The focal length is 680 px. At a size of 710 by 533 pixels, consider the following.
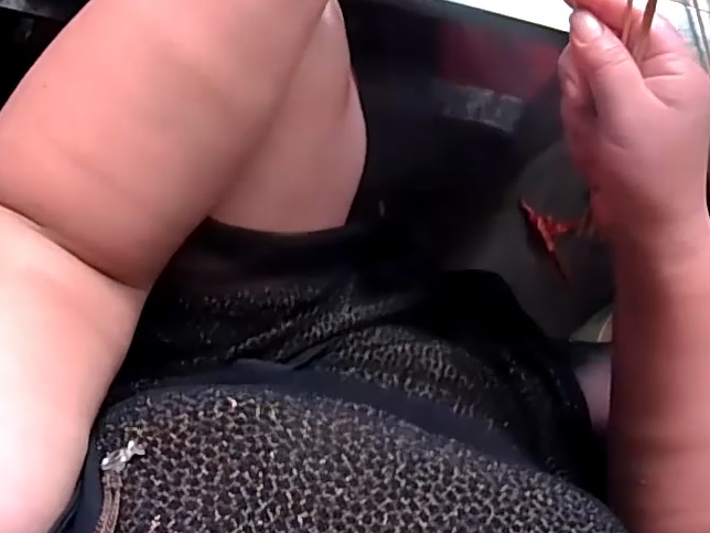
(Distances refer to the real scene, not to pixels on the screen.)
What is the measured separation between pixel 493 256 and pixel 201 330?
54.8 cm

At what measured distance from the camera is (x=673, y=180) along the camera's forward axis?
0.932 ft

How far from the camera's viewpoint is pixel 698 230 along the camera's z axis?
0.295 m

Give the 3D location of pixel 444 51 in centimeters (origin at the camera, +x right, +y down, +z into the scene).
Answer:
(10.3, -24.3, 74.3)

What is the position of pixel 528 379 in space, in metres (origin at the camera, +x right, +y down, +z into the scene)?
(0.120, 0.081, 0.459)

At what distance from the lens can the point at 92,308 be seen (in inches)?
9.78

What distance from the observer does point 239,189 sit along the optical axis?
0.303 metres

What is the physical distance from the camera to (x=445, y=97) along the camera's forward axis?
26.97 inches

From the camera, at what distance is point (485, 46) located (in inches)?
29.73

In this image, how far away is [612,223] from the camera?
30.8 cm

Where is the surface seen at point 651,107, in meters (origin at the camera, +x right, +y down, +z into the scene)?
(0.132, -0.066, 0.274)

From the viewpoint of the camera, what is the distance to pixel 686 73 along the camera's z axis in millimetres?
279

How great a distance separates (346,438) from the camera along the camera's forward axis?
257 mm
